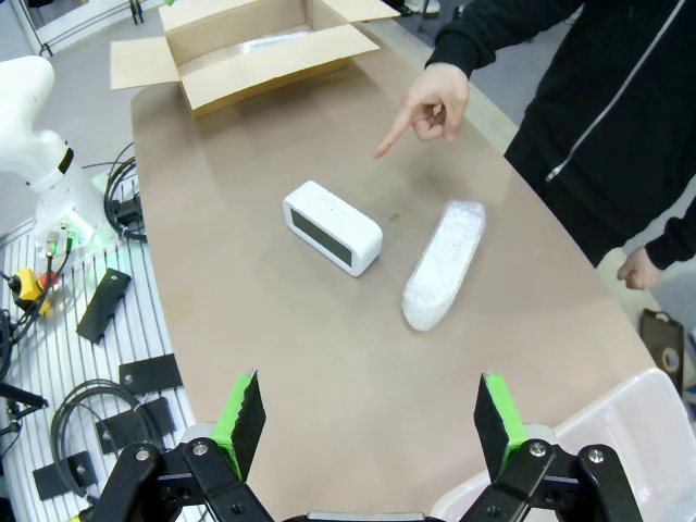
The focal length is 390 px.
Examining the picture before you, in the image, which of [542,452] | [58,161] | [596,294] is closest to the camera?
[542,452]

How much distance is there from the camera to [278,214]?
0.577 m

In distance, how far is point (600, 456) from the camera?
7.9 cm

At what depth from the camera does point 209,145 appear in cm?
65.8

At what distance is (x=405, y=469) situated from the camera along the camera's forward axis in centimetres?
40.5

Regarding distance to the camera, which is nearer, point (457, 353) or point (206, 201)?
point (457, 353)

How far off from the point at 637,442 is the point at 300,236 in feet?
1.825

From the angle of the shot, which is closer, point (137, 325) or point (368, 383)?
point (368, 383)

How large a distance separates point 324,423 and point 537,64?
285.0 centimetres

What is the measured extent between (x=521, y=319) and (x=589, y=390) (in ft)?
0.458

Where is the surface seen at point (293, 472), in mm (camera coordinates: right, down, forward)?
(-62, 230, 405)

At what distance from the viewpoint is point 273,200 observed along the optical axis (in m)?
0.591

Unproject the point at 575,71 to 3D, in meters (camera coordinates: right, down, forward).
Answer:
(0.386, -0.337, 0.528)

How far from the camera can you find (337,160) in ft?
2.065

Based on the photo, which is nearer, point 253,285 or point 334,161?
point 253,285

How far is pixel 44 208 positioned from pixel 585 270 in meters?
0.988

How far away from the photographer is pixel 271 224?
1.866 ft

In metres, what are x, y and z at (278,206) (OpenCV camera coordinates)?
(-0.104, -0.097, 0.585)

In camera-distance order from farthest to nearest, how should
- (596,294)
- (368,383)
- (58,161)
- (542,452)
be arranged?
(58,161) → (596,294) → (368,383) → (542,452)

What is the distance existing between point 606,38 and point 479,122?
5.334ft

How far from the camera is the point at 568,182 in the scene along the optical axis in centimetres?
64.3

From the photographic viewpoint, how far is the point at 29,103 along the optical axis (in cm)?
46.1

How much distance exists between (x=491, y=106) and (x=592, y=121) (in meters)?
1.717
